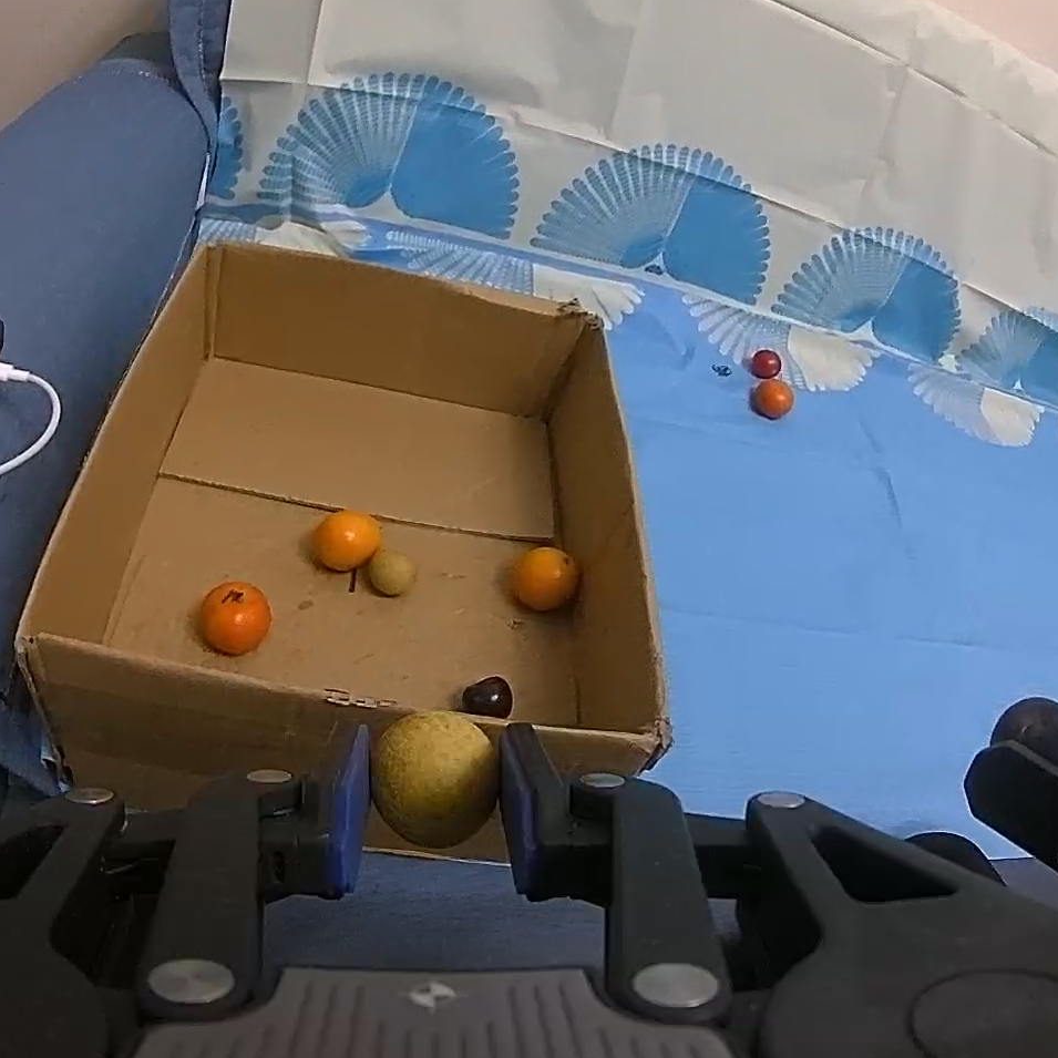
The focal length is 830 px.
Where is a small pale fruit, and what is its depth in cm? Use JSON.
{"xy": [394, 573], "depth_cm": 48.7}
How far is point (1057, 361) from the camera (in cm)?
93.2
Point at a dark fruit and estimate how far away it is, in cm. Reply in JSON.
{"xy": [489, 695], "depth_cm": 43.6}
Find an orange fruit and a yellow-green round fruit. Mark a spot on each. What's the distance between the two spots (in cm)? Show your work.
Orange fruit: pixel (771, 399), depth ≈ 74.7 cm
Yellow-green round fruit: pixel (435, 778), depth ≈ 12.6 cm
Difference in the image plane ≈ 36.8 cm
Depth difference = 74.7 - 12.6 = 62.1 cm
Total distance = √(difference in the image plane² + depth difference²) = √(36.8² + 62.1²) = 72.2 cm
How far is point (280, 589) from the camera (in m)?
0.48
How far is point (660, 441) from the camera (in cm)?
69.8
